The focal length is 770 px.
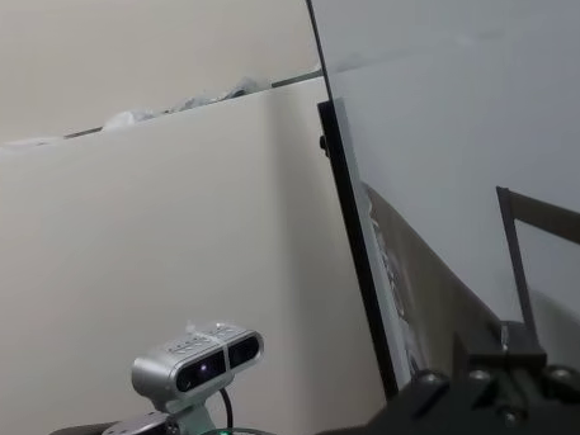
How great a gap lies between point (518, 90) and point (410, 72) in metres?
0.185

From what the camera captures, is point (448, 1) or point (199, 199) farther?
point (199, 199)

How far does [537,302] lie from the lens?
424mm

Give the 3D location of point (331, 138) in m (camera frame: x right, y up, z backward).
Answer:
(0.051, 0.095, -0.929)

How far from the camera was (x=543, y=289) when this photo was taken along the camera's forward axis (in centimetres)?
41.1

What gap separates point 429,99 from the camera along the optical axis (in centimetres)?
52.3

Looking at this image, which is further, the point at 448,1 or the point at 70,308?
the point at 70,308

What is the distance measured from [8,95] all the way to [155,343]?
1.497 feet

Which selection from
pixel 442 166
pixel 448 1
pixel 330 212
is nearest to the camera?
pixel 448 1

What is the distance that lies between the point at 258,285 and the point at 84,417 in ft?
1.090

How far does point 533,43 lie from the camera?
346 millimetres

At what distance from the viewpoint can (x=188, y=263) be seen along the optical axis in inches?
44.68

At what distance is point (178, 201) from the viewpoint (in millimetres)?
1124

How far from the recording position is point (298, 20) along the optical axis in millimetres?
1211

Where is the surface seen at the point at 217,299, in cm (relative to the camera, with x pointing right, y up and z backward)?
(-10.7, -12.3, -114.0)

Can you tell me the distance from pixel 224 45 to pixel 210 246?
325 millimetres

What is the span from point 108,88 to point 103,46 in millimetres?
65

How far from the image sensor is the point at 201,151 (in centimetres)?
111.4

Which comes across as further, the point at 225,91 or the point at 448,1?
the point at 225,91

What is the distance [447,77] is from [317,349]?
2.396 ft

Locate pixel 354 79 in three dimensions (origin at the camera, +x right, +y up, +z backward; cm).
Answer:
(6.4, 13.6, -75.6)

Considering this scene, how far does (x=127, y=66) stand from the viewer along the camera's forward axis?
3.994 ft

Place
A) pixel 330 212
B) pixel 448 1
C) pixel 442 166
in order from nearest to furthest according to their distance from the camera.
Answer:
1. pixel 448 1
2. pixel 442 166
3. pixel 330 212
